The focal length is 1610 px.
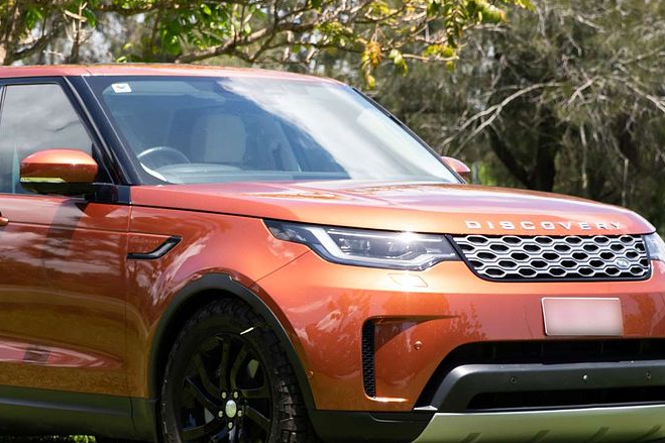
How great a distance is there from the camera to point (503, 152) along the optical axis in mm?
28305

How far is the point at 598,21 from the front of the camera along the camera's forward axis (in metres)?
26.0

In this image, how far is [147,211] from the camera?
637cm

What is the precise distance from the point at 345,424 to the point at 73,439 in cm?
325

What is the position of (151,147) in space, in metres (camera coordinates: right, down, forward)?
(-0.76, -0.31, 6.78)

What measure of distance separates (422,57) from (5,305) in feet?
27.2

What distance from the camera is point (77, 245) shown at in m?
6.57

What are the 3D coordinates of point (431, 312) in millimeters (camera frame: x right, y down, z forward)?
(344, 317, 5635)

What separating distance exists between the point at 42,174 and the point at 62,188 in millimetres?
146

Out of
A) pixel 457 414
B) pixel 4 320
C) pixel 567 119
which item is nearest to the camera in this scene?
pixel 457 414

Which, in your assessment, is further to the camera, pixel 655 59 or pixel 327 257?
pixel 655 59

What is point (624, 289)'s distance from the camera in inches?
240

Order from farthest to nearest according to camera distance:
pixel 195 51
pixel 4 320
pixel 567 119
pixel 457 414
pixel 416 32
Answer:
pixel 567 119
pixel 195 51
pixel 416 32
pixel 4 320
pixel 457 414

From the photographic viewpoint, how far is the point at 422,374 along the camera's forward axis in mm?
5681

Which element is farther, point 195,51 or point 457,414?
point 195,51

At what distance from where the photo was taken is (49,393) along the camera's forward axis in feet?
22.1

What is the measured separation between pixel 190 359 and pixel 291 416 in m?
0.56

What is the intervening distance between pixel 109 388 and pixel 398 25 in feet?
29.2

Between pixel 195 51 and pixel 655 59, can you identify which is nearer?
pixel 195 51

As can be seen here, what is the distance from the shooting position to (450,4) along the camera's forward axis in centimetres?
1396

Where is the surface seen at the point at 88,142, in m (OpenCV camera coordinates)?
(-1.04, -0.34, 6.81)

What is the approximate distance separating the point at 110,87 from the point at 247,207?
1.29m

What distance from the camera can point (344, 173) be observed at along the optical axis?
22.8 ft
